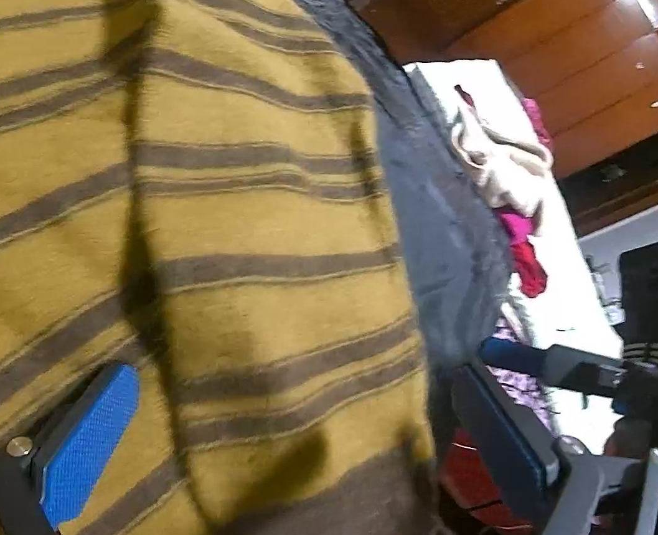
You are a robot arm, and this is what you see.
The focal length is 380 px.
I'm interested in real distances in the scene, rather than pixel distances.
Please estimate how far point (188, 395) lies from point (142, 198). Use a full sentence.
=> The estimated distance from point (142, 198) to point (188, 395) is 7.2 centimetres.
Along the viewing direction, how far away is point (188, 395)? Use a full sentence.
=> The depth of point (188, 395) is 12.2 centimetres.
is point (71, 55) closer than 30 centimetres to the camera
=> yes
